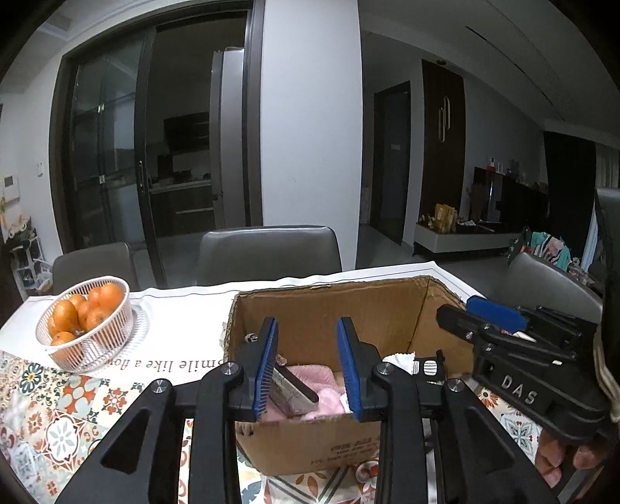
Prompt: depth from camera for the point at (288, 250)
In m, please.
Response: 0.592

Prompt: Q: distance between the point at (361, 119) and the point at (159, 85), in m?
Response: 3.075

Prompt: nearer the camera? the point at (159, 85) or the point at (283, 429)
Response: point at (283, 429)

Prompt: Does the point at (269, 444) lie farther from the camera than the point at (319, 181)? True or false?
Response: False

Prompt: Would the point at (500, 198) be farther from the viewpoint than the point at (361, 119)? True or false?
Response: True

